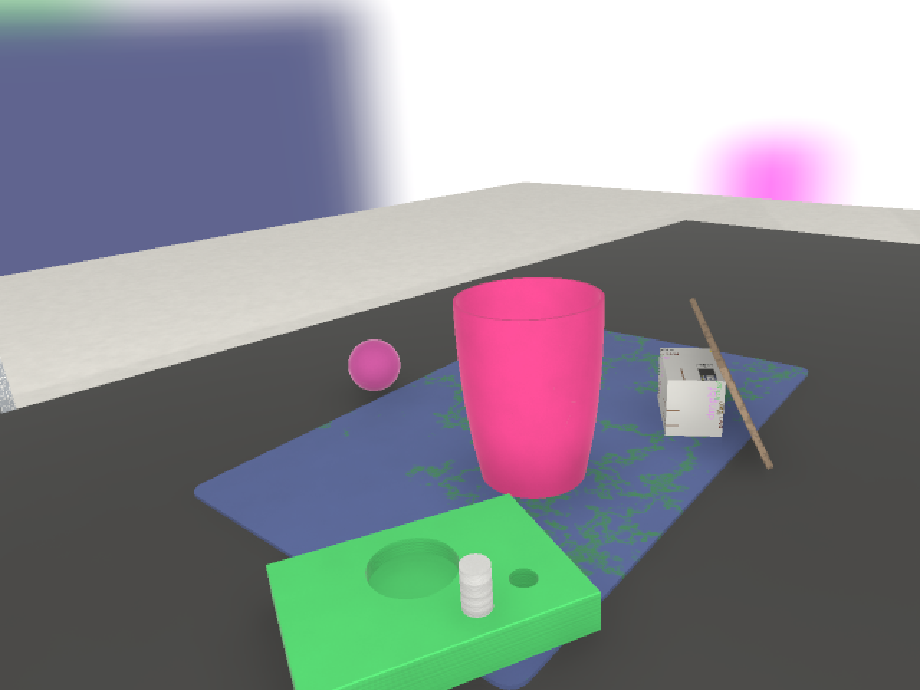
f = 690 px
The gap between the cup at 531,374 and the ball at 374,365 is 12.6 cm.
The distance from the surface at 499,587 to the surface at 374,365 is 27.2 cm.
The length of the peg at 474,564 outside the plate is 2.2 cm.
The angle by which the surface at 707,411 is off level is 90°.
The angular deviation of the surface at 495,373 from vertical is 2°.
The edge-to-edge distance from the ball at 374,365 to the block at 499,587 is 20.4 cm.
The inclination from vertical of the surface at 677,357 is 90°.
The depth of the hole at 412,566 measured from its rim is 0.9 cm.
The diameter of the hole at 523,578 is 1.3 cm.
